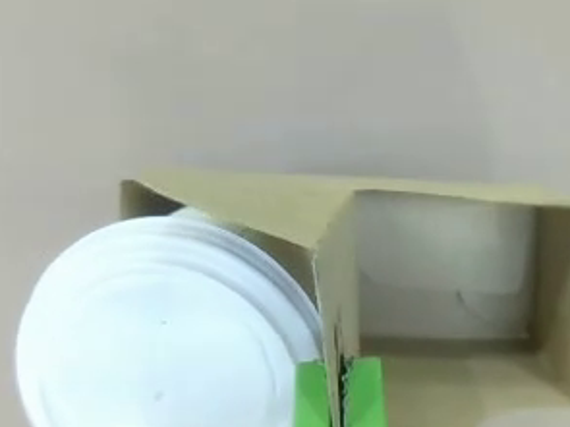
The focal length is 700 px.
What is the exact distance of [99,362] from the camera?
17.8cm

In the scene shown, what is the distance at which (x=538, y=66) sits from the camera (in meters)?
0.39

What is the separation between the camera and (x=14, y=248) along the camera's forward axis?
0.42m

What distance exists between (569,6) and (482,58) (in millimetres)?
65

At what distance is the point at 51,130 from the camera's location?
0.41 metres

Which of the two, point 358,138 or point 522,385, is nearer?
point 522,385

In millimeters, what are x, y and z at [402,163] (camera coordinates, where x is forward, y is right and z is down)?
(393, 67, -29)

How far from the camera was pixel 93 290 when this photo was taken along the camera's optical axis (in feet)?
0.58

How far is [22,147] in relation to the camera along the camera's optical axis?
1.359ft

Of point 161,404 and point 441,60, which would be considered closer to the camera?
point 161,404

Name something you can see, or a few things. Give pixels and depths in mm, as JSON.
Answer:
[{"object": "lidded cup", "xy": [163, 366], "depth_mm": 174}, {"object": "carrier", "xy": [559, 298], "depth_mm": 364}]

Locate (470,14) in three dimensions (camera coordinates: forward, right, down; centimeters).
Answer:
(38.8, 10.7, -11.7)

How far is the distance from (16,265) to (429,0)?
0.30 m

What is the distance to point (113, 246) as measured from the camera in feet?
0.57

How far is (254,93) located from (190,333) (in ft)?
0.82

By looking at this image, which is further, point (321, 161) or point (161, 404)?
point (321, 161)

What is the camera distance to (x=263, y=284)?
17.0cm

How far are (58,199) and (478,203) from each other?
249mm
